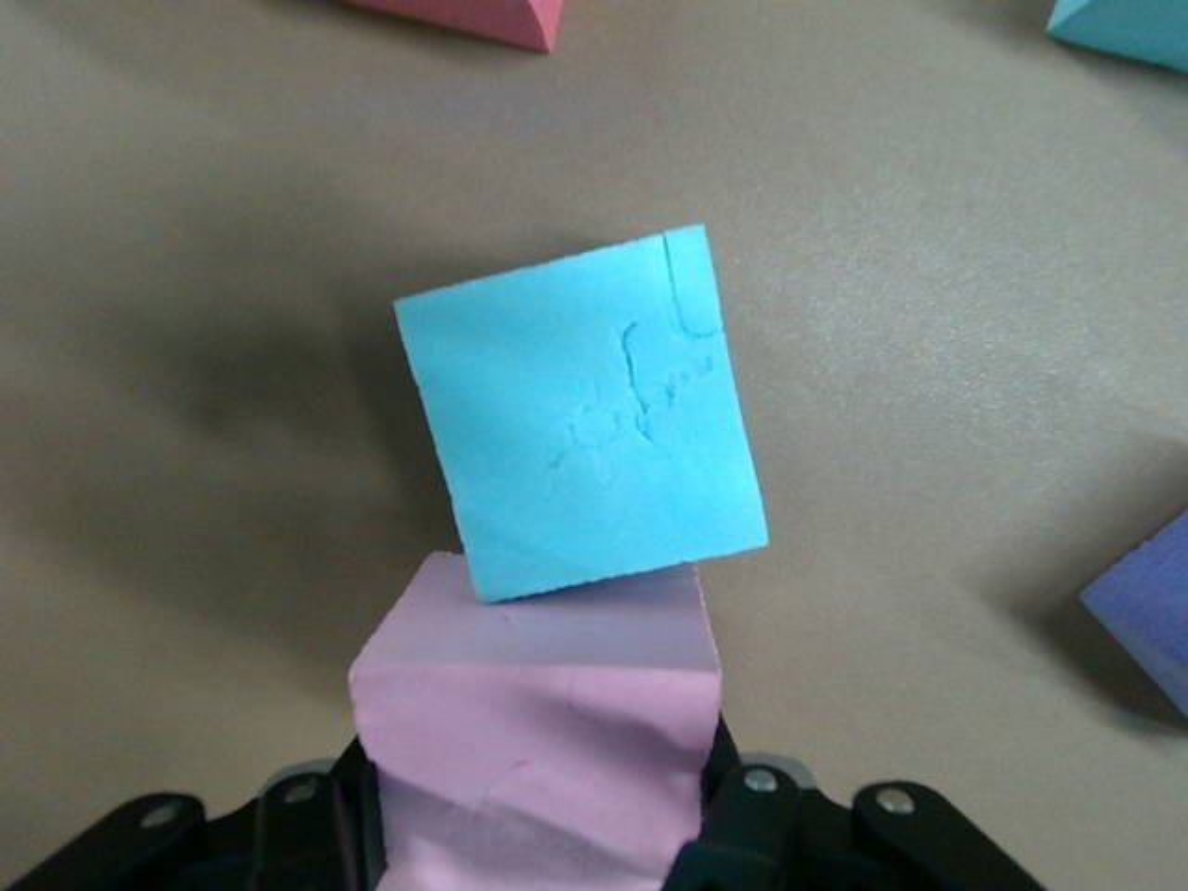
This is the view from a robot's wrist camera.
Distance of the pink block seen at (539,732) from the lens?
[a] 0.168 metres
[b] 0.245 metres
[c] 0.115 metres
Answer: [c] 0.115 metres
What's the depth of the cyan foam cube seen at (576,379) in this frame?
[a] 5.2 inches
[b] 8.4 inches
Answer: [a] 5.2 inches
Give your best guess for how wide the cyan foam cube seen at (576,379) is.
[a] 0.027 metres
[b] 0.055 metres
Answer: [b] 0.055 metres
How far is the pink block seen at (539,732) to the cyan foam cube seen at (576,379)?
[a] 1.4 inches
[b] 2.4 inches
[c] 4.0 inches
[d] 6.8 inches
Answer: [b] 2.4 inches
